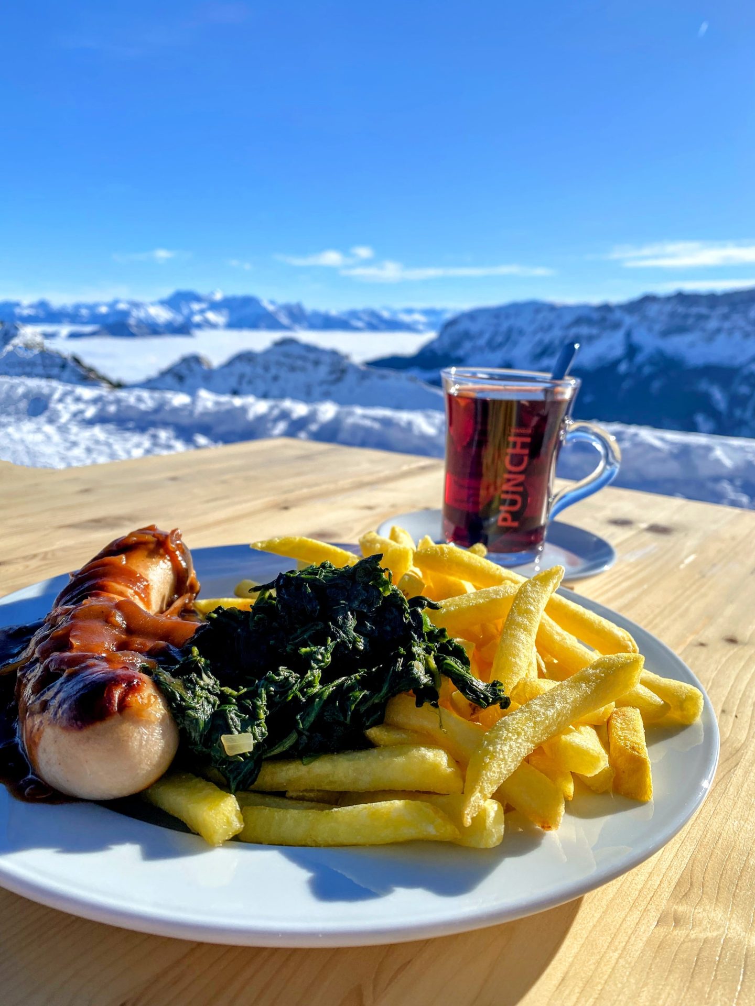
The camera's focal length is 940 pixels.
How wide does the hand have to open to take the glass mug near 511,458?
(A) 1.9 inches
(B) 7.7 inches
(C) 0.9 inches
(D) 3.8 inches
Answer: (D)
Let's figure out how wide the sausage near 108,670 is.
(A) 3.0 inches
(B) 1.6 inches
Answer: (B)
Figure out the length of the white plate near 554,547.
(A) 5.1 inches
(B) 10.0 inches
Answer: (A)
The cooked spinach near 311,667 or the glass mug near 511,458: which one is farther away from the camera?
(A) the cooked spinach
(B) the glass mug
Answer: (B)
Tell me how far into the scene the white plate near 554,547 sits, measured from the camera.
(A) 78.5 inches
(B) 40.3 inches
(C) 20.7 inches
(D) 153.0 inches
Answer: (C)
